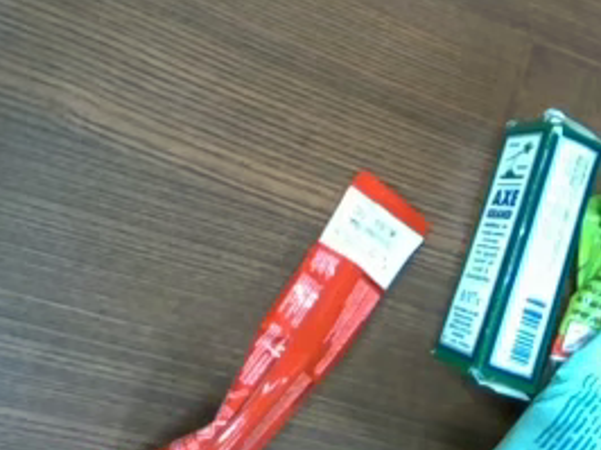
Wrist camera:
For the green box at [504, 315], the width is 36 mm.
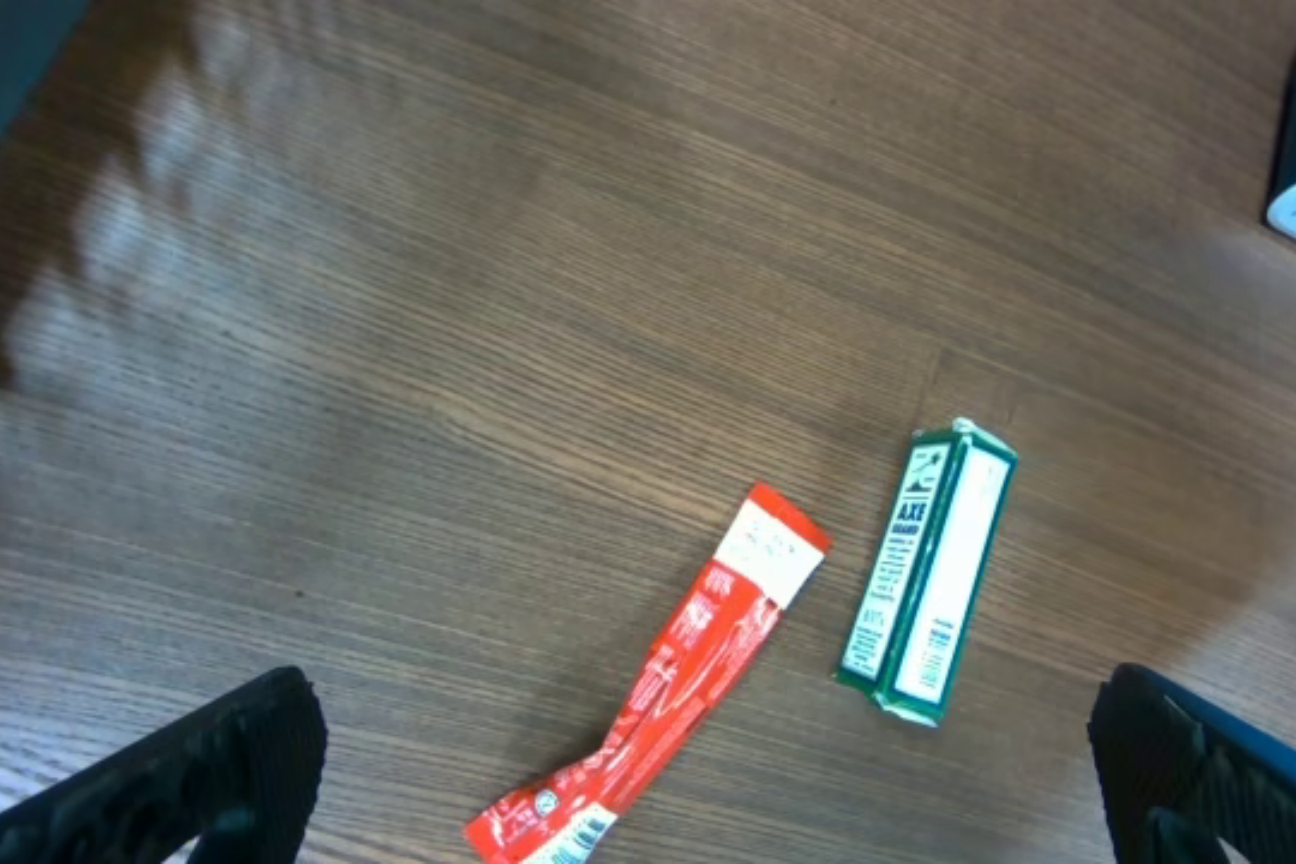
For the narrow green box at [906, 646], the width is 35 mm.
